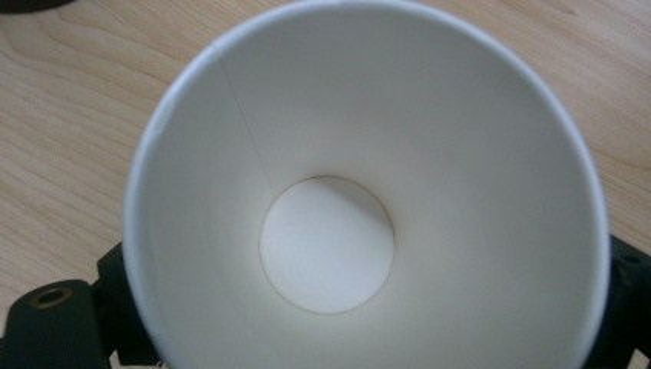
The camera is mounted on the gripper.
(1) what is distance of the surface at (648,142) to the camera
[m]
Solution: about 0.17 metres
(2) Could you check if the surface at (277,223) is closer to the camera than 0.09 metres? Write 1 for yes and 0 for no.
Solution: 0
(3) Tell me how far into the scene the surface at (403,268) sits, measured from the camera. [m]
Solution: about 0.12 metres
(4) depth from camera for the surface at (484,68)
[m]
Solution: about 0.07 metres
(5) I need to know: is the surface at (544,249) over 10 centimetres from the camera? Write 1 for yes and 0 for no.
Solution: 0
